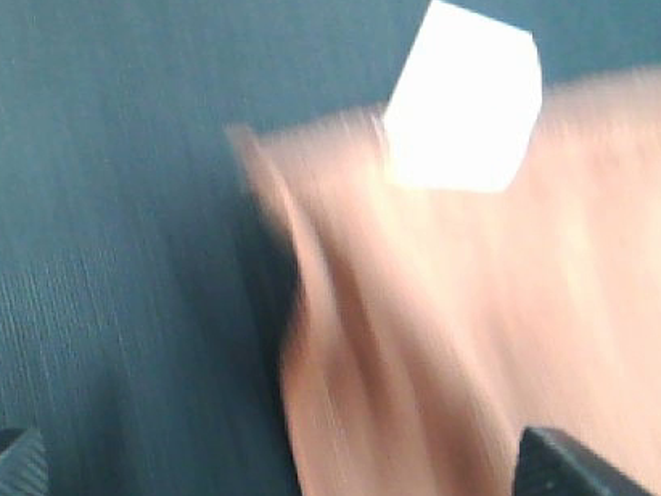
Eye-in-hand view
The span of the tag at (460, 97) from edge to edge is 3.9 cm.
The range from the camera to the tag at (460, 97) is 22.0 cm.
